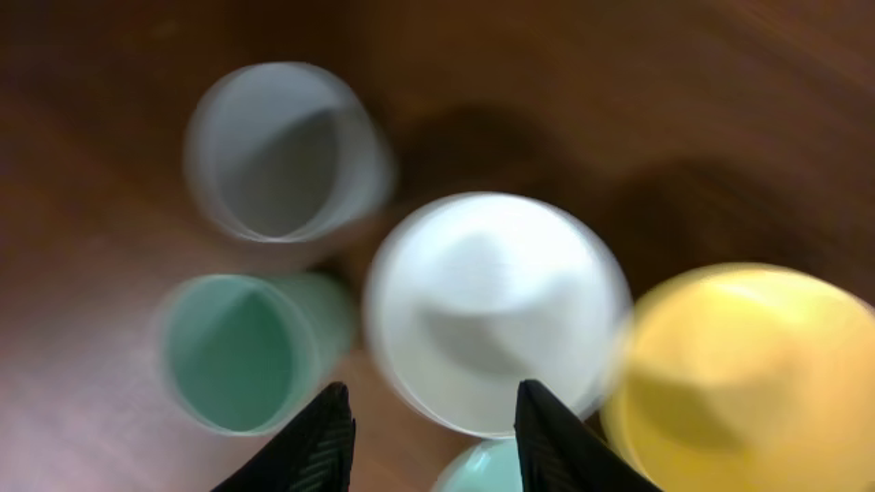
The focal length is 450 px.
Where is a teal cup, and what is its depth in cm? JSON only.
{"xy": [256, 336], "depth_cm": 25.6}
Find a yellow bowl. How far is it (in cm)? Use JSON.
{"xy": [740, 410], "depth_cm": 23.4}
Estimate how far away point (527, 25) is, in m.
0.248
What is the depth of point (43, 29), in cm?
31.3
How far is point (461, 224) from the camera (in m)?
0.254
